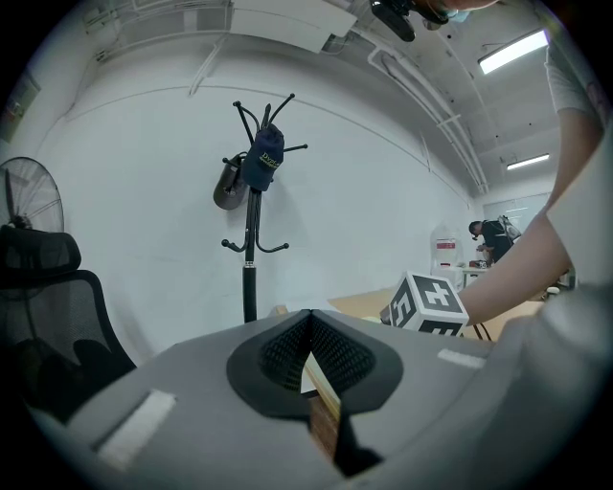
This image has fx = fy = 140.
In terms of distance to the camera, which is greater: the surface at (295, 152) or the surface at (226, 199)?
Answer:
the surface at (295, 152)
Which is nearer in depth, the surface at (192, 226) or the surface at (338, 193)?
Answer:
the surface at (192, 226)
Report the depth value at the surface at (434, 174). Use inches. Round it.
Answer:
59 inches
